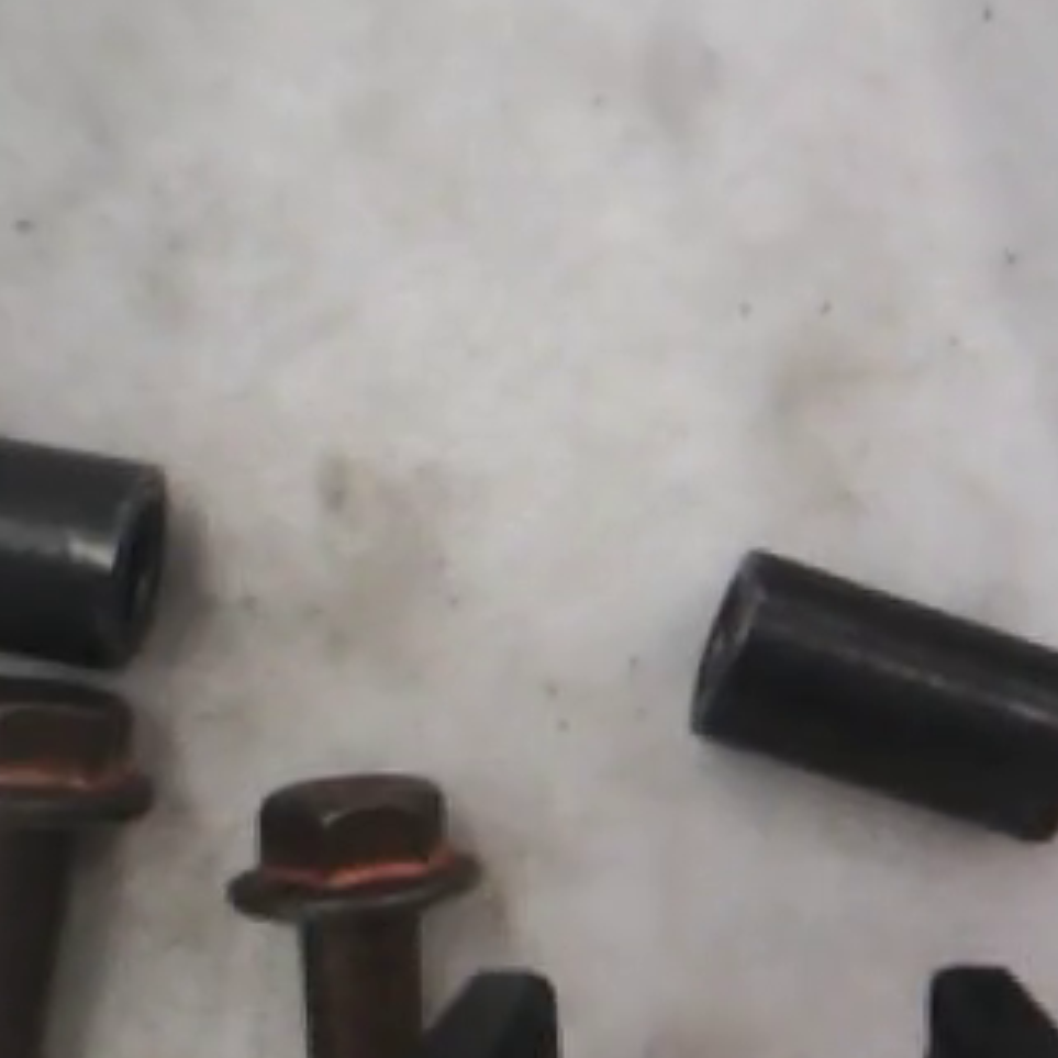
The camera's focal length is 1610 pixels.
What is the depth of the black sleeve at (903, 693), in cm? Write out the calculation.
Physical size ≈ 1.7 cm
Opposite edges: (873, 790), (931, 608)
Size in the image = √((931 − 873)² + (790 − 608)²) = 191 px
Distance from the camera = focal length × physical size ÷ size in the image = 1610 × 1.7 ÷ 191 = 14.3 cm
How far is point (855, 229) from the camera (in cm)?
15.1
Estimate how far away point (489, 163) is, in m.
0.146
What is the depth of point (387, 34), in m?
0.145
